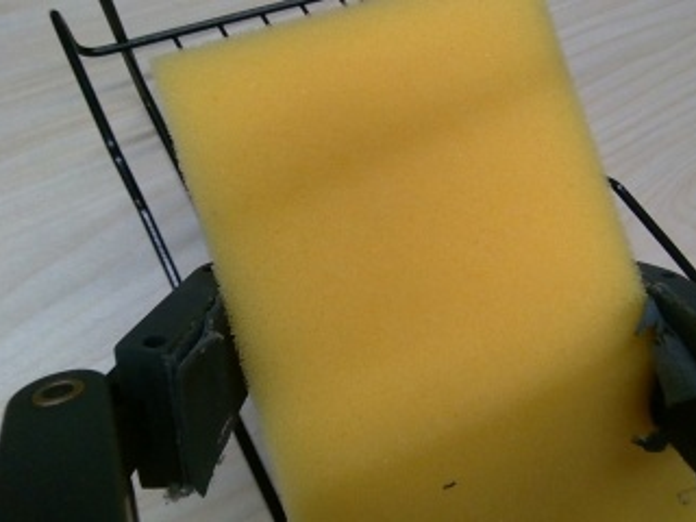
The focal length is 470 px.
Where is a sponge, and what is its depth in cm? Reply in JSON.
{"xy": [425, 268], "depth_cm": 7.7}
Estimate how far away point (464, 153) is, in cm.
7.9
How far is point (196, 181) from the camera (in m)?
0.075
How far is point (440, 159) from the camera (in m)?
0.078
